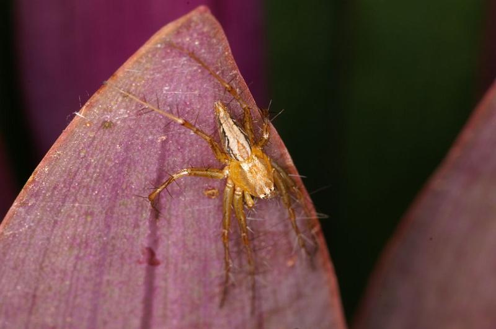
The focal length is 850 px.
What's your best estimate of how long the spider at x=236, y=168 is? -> 19 mm, roughly.
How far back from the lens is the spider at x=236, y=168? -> Looks like 64 mm.
